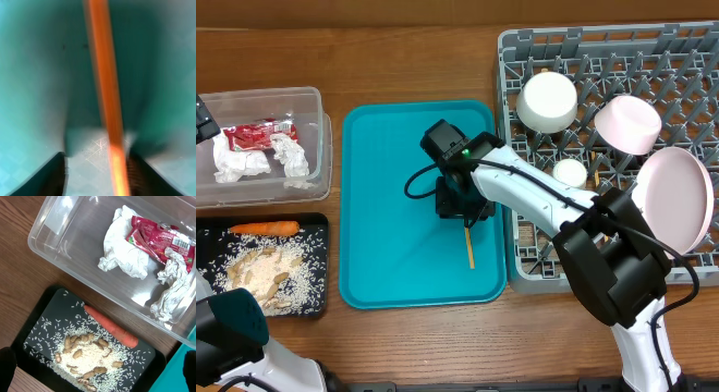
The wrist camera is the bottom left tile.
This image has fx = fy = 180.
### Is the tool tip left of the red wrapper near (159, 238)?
Yes

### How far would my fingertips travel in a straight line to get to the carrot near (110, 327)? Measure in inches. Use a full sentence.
Right now, the carrot near (110, 327) is 10.0 in from the gripper tips.

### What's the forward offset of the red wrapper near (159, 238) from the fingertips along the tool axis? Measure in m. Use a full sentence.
The fingertips would come level with the red wrapper near (159, 238) after a forward move of 0.253 m.

